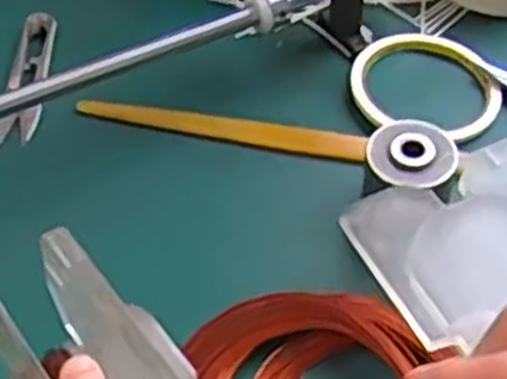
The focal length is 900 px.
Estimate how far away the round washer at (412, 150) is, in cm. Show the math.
Endpoints: (365, 154), (460, 154)
True size: about 4.9 cm
Apparent size = 460 - 365 = 95 px
Depth = focal length * true size / apparent size = 900 * 4.9 / 95 = 46.4 cm
